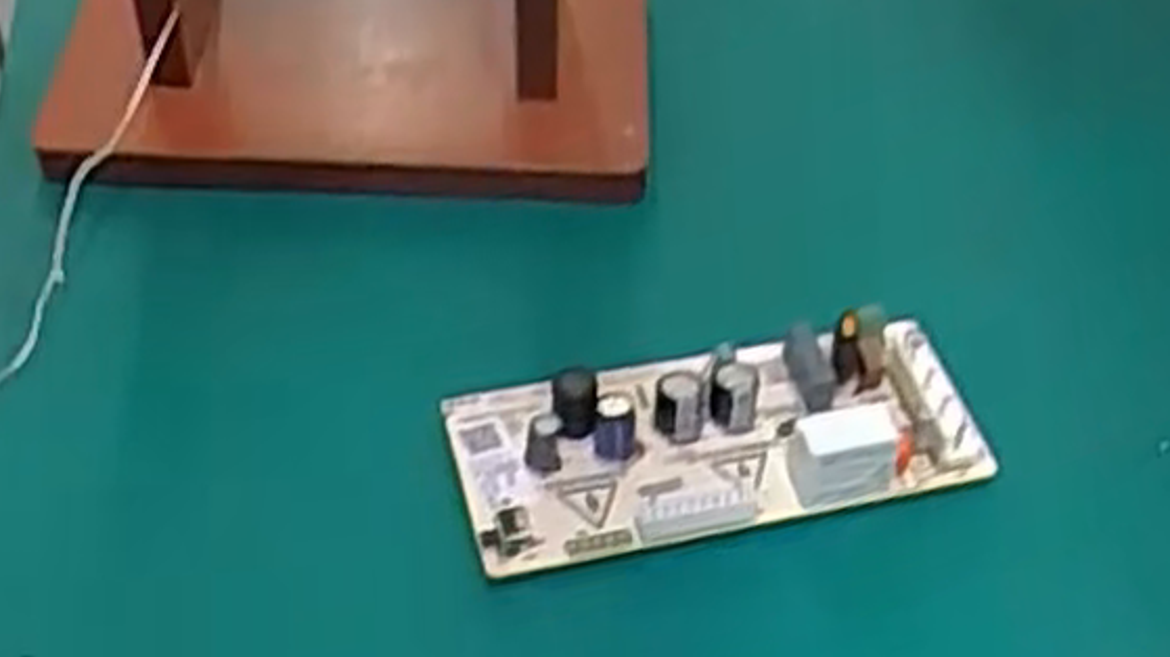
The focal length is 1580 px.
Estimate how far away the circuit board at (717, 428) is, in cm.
31.3
